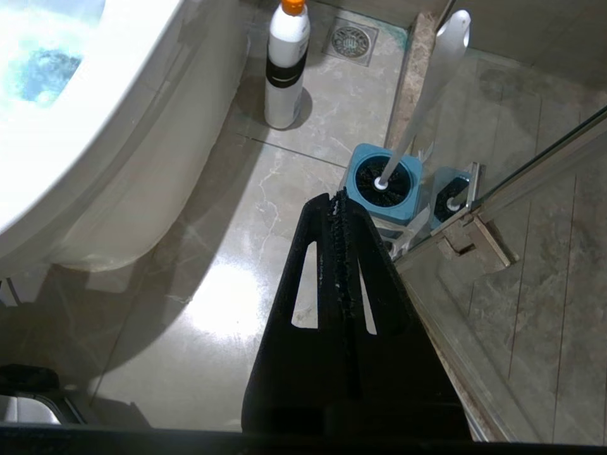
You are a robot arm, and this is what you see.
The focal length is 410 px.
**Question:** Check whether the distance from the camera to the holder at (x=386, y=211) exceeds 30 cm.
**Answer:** yes

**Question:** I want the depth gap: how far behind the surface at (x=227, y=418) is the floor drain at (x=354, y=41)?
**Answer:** Something like 22.8 cm.

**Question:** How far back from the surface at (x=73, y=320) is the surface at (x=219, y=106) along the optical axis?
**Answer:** 10.1 cm.

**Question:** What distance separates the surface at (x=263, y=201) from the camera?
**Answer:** Approximately 72.2 cm.

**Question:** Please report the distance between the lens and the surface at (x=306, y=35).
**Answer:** It's 57.2 cm away.

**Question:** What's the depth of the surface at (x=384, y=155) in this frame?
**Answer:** The surface at (x=384, y=155) sits about 59.1 cm away.

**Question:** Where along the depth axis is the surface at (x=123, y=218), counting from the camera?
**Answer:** Around 55.9 cm.

